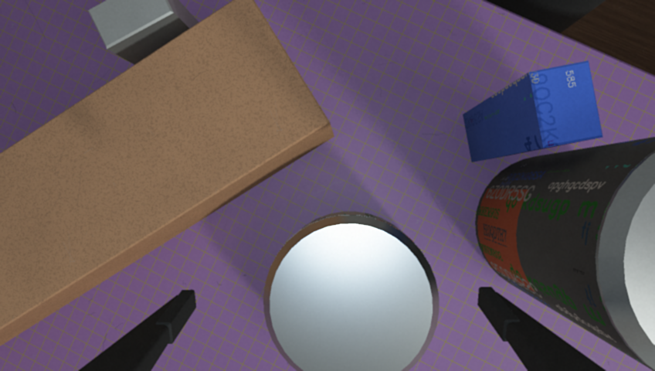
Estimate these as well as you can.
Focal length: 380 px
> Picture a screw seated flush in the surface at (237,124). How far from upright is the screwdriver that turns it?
0 degrees
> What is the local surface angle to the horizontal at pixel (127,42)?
89 degrees
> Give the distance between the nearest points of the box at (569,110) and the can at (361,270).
5.4 cm
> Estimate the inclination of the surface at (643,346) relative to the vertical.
45 degrees
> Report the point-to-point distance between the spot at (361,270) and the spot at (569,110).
10.6 cm
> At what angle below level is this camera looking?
87 degrees
